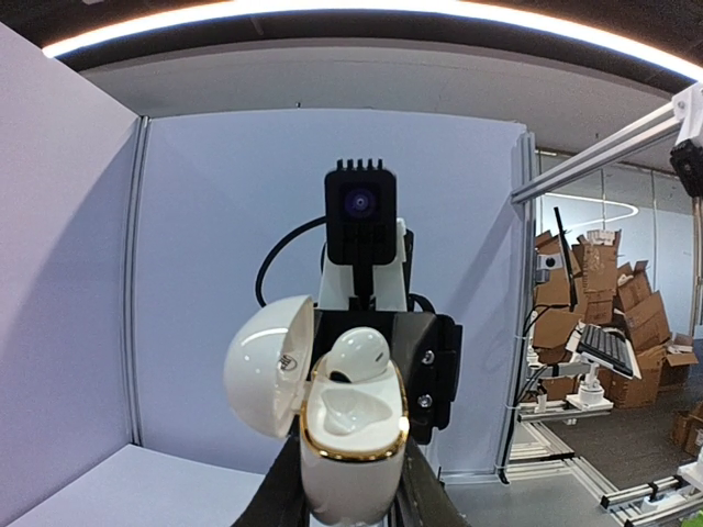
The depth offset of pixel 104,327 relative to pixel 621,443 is -53 inches.
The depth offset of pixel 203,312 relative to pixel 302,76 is -67 inches.
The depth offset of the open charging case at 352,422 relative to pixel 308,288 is -32 inches.
